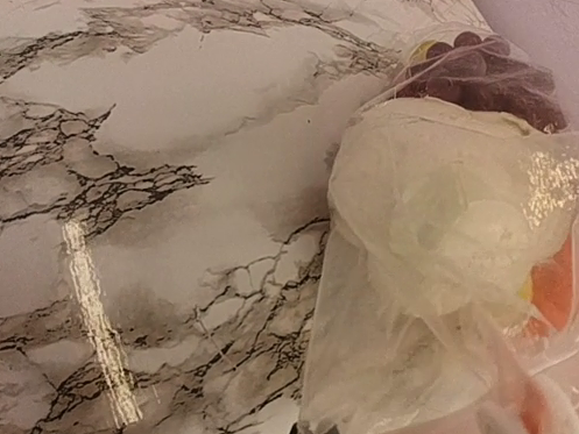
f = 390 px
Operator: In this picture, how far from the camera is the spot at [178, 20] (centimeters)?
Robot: About 20.7cm.
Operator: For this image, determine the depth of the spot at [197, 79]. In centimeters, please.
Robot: Estimated at 19.7cm.
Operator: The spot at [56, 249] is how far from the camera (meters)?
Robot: I'd say 0.133m.
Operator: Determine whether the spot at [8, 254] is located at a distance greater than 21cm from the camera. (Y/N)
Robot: N
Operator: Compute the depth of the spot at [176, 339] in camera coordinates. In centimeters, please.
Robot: Maybe 14.4cm.
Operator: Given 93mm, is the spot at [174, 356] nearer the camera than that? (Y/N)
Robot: N
